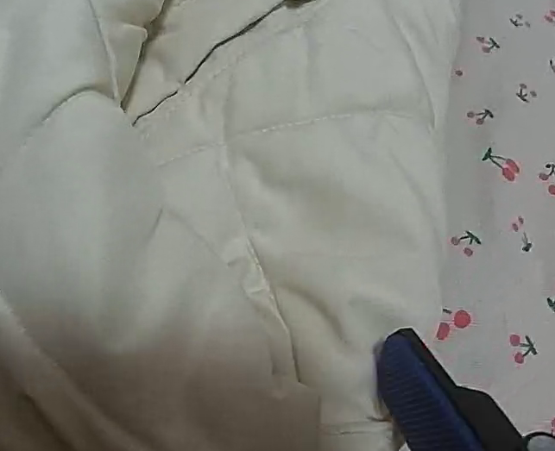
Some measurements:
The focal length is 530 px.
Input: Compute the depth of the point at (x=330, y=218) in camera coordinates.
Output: ~13.2 cm
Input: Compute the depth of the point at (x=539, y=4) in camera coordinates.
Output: ~26.9 cm
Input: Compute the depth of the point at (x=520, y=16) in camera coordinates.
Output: ~26.2 cm
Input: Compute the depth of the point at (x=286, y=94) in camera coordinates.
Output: ~14.9 cm
